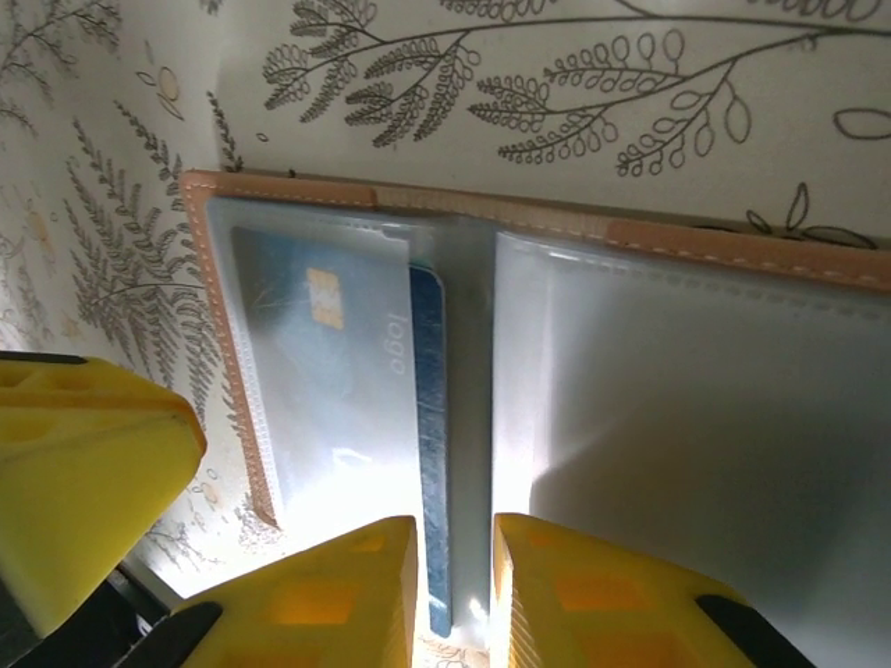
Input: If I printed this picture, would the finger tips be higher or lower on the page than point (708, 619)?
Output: higher
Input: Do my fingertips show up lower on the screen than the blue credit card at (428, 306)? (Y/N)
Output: Y
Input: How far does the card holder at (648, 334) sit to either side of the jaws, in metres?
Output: 0.025 to the right
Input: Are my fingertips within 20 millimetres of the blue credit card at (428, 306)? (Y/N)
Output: N
